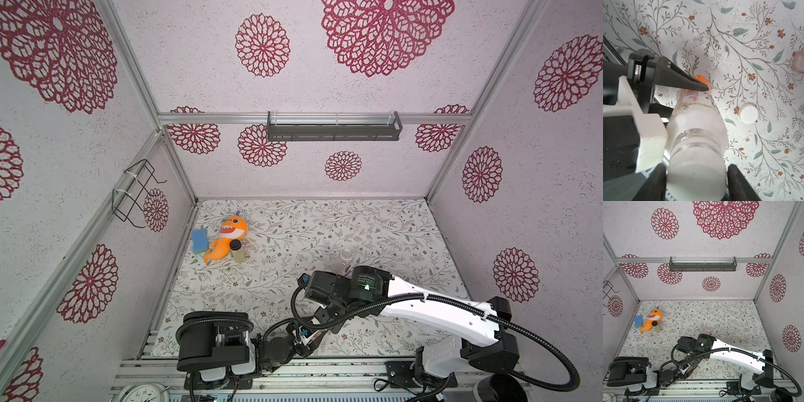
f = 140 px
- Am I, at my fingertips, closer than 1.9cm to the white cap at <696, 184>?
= yes
